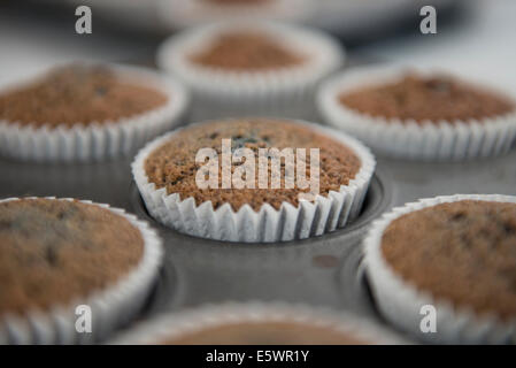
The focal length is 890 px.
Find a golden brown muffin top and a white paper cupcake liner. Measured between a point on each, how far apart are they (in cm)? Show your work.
Golden brown muffin top: pixel (253, 137), depth: about 26.5 cm
White paper cupcake liner: pixel (254, 315), depth: about 20.2 cm
Gap in the image plane: about 4.4 cm
Depth gap = 26.5 - 20.2 = 6.3 cm
Straight-line distance = sqrt(gap in the image plane^2 + depth gap^2) = sqrt(4.4^2 + 6.3^2) = 7.7 cm
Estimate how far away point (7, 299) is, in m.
0.203
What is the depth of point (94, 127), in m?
0.283
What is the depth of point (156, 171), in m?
0.256
